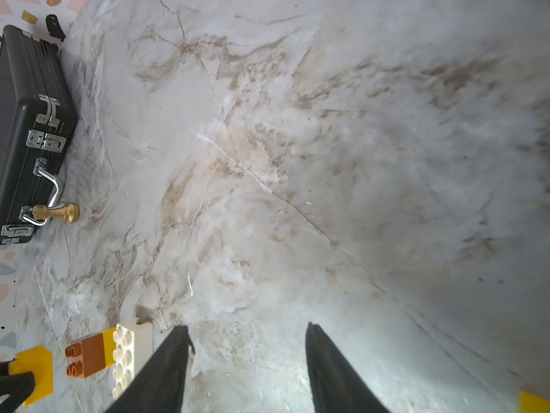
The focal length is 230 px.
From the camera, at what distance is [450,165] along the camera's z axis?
0.361 ft

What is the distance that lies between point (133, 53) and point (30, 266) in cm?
46.9

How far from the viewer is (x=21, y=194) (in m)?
0.33

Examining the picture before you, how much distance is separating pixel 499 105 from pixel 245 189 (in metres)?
0.13

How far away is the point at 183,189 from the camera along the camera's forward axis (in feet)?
0.64

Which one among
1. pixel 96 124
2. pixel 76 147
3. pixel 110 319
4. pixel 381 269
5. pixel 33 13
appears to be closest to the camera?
pixel 381 269

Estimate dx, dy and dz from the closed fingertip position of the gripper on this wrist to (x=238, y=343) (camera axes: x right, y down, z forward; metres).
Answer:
(-0.016, 0.040, 0.066)

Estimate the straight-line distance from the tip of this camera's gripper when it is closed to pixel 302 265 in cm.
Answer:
5.6

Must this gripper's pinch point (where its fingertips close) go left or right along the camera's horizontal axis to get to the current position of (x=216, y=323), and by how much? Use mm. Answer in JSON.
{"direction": "left", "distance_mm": 34}

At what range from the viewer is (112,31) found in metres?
0.27

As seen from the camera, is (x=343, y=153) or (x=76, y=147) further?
(x=76, y=147)

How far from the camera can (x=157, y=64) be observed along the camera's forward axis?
0.22 m

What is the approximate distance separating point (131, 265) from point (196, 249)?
0.10 metres

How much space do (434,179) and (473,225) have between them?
2.2 centimetres

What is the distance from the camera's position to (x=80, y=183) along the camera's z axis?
0.30m

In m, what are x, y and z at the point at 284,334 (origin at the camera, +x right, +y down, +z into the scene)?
(0.005, 0.073, 0.145)

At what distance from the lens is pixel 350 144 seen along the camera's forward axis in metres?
0.13

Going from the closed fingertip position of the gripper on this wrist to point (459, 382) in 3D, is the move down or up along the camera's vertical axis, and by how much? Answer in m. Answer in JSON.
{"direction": "down", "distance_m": 0.018}

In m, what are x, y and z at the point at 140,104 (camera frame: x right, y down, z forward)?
(-0.145, -0.102, 0.232)

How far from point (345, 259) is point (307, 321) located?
0.04m

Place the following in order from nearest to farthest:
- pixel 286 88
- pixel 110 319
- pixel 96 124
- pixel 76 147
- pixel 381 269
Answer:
pixel 381 269
pixel 286 88
pixel 110 319
pixel 96 124
pixel 76 147

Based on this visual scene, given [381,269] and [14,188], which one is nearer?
[381,269]

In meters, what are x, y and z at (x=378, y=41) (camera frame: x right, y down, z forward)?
(0.052, -0.079, 0.125)

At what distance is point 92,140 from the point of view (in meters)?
0.29

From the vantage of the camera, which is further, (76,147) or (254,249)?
(76,147)

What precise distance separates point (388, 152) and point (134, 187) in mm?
235

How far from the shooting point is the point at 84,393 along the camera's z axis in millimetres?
278
